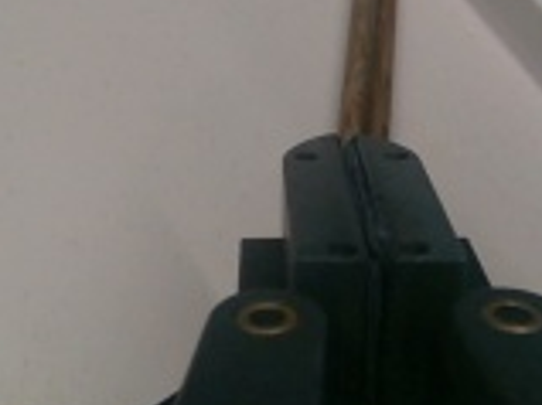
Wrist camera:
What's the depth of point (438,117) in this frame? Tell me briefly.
Depth: 16.3 cm.

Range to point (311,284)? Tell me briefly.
Somewhere near 7.7 cm.

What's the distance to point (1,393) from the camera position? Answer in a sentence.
Its depth is about 13.7 cm.

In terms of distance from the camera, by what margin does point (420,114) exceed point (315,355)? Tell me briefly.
9.7 cm, approximately.

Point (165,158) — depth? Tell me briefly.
About 15.8 cm.

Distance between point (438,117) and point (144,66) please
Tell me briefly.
Estimated: 6.7 cm.

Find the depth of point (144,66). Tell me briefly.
Estimated at 16.9 cm.

